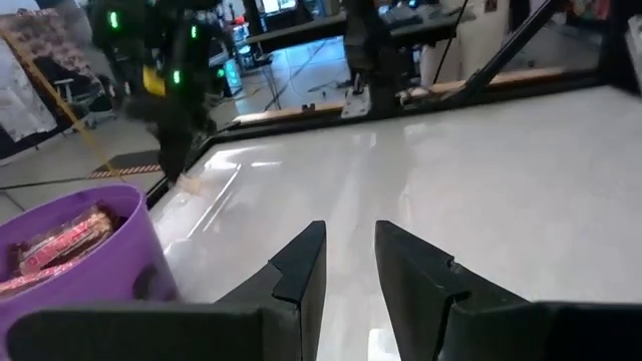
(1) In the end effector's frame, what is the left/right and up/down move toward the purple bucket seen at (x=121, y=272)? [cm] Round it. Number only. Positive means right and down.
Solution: [-15, 8]
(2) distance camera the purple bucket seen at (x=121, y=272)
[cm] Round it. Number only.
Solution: 23
